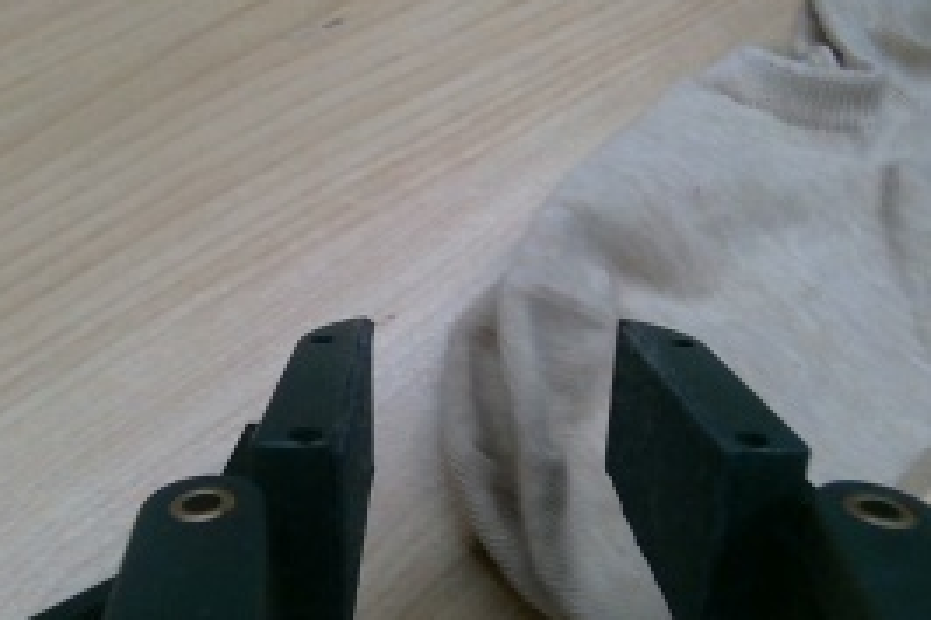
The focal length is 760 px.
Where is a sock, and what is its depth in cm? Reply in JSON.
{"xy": [845, 211], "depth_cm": 16.7}
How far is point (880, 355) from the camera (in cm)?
14.9
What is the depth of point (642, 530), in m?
0.090
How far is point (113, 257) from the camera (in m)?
0.163
